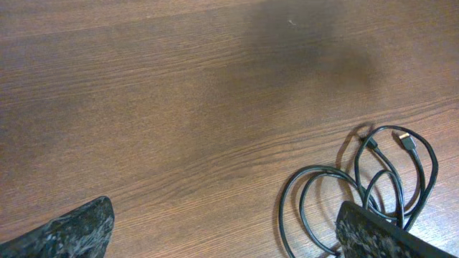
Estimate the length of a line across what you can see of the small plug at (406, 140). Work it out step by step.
Physical span ~ 2.7 cm
Edges: (403, 134), (412, 149)
Span in the image = sqrt((412 - 403)**2 + (149 - 134)**2) = 17 px
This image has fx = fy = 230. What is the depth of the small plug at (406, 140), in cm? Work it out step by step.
Distance = focal length * physical span / span in the image = 230 * 2.7 / 17 = 36.5 cm
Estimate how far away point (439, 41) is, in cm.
43.9
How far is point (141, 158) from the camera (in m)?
0.308
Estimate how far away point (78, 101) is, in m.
0.317
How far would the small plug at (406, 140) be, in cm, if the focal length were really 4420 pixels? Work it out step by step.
Distance = focal length * physical span / span in the image = 4420 * 2.7 / 17 = 702.0 cm
